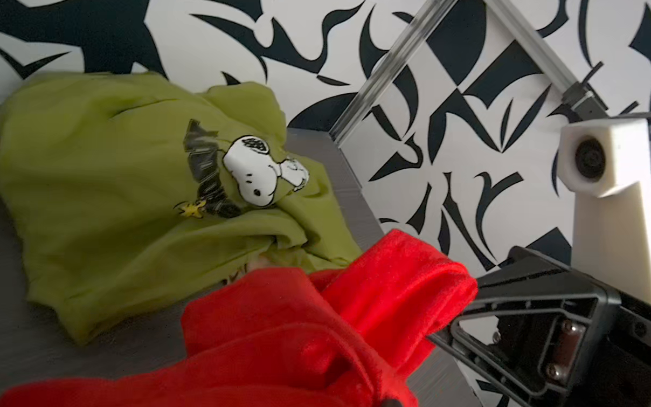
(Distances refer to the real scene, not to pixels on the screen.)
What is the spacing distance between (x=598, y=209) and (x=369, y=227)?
63.4 cm

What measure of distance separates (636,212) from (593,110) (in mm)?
524

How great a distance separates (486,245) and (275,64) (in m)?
0.533

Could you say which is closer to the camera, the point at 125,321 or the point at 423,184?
the point at 125,321

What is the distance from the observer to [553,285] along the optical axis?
154 mm

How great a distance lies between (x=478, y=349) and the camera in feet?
0.524

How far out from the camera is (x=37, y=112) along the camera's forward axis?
0.438 meters

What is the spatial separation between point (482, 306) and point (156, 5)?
571 millimetres

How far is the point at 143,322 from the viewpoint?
0.440 meters

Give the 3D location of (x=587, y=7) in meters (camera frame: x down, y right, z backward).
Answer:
(-0.309, 0.444, -0.570)

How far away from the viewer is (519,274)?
0.545ft

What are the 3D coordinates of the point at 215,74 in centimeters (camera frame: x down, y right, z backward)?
(-20.9, -18.5, -66.6)

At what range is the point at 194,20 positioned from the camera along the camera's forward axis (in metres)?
0.579

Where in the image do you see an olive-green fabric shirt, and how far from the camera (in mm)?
[131, 176], 443 mm

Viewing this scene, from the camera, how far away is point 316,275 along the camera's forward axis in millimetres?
147

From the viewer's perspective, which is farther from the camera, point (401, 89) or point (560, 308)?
point (401, 89)

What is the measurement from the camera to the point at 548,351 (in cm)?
15.1

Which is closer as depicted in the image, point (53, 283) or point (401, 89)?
point (53, 283)
